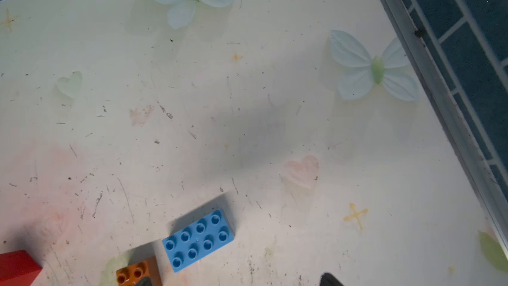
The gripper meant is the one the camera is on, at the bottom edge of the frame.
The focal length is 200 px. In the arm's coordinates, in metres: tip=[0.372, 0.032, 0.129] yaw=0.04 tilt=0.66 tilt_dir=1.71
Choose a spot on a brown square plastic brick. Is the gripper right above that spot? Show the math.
Brown square plastic brick: pixel (129, 275)
Spot straight below the gripper: (241, 243)
Offset right in the image ≈ -0.107 m
Offset up in the image ≈ -0.027 m
Image right, in the arm's axes = (cos(yaw), sin(yaw)) = (cos(0.04), sin(0.04)) = (0.999, 0.040)
Image up, in the arm's axes = (-sin(yaw), cos(yaw)) = (-0.040, 0.999)
Move = offset right × image right + offset up × image up = -0.107 × (0.999, 0.040) + (-0.027) × (-0.040, 0.999) = (-0.106, -0.031) m
Goal = tip + move = (0.372, 0.032) + (-0.106, -0.031) = (0.266, 0.001) m
Distance to move = √((-0.106)² + (-0.031)²) = 0.110 m
Lined up (within 0.02 m)? 0.110 ≥ 0.02, so no
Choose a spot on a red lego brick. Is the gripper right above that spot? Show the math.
Red lego brick: pixel (0, 276)
Spot straight below the gripper: (241, 243)
Offset right in the image ≈ -0.224 m
Offset up in the image ≈ -0.027 m
Image right, in the arm's axes = (cos(yaw), sin(yaw)) = (cos(0.04), sin(0.04)) = (0.999, 0.040)
Image up, in the arm's axes = (-sin(yaw), cos(yaw)) = (-0.040, 0.999)
Move = offset right × image right + offset up × image up = -0.224 × (0.999, 0.040) + (-0.027) × (-0.040, 0.999) = (-0.223, -0.036) m
Goal = tip + move = (0.372, 0.032) + (-0.223, -0.036) = (0.149, -0.004) m
Distance to move = √((-0.223)² + (-0.036)²) = 0.226 m
Lined up (within 0.02 m)? 0.226 ≥ 0.02, so no
